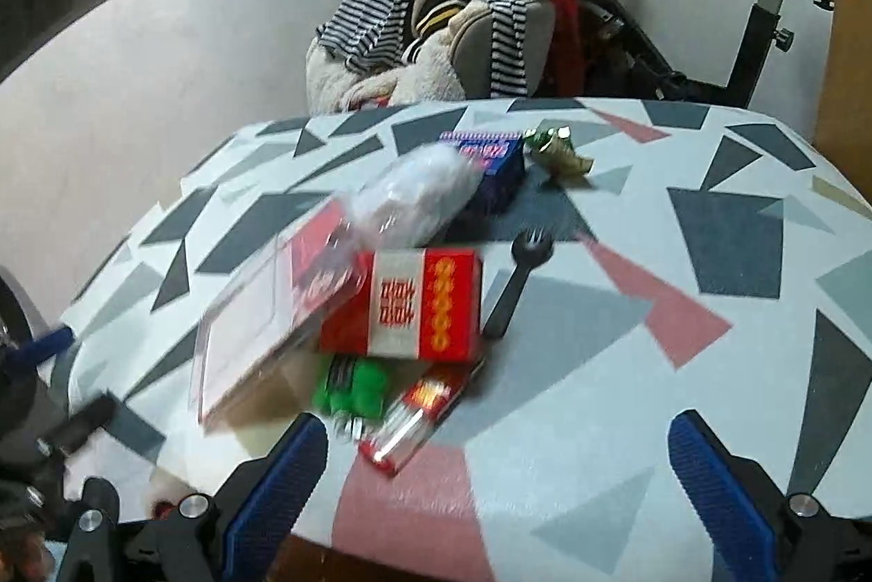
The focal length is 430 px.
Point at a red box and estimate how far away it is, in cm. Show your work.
Location: (416, 306)
Edge pixels: (398, 357), (402, 251)
Apparent size = sqrt((402 - 398)**2 + (357 - 251)**2) = 106 px
Physical size ~ 5.6 cm
Distance from the camera = focal length * physical size / apparent size = 430 * 5.6 / 106 = 22.7 cm
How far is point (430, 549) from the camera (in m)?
0.17
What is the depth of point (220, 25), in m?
0.79
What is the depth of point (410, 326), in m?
0.21
